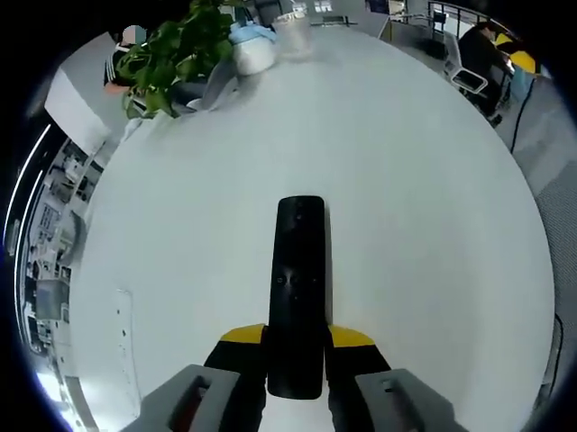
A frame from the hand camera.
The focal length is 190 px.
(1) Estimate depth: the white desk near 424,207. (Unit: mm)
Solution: 144 millimeters from the camera.
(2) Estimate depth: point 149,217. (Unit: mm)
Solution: 211 millimeters from the camera.
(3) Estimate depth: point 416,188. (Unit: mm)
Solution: 151 millimeters from the camera.
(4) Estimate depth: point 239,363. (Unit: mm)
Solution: 64 millimeters from the camera.
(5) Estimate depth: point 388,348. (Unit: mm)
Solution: 114 millimeters from the camera.
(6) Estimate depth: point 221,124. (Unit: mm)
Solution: 237 millimeters from the camera.
